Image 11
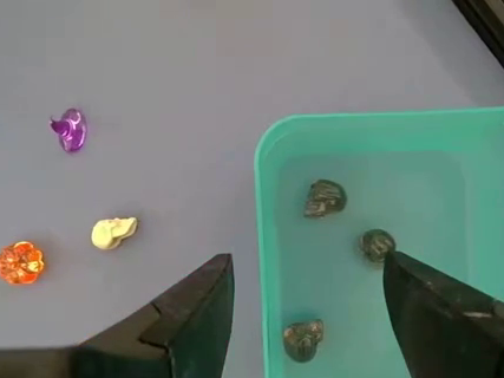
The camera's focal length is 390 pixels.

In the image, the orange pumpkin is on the left.
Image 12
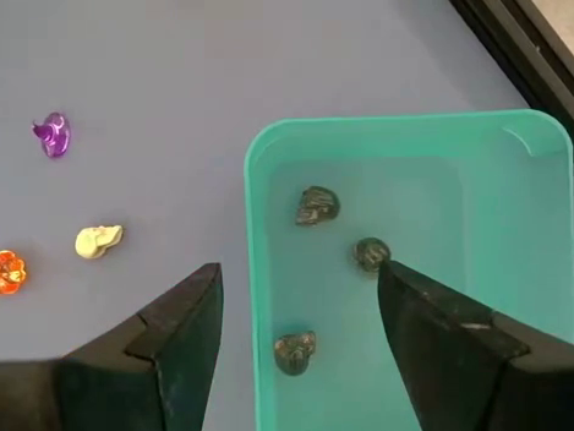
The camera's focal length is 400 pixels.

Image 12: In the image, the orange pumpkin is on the left.
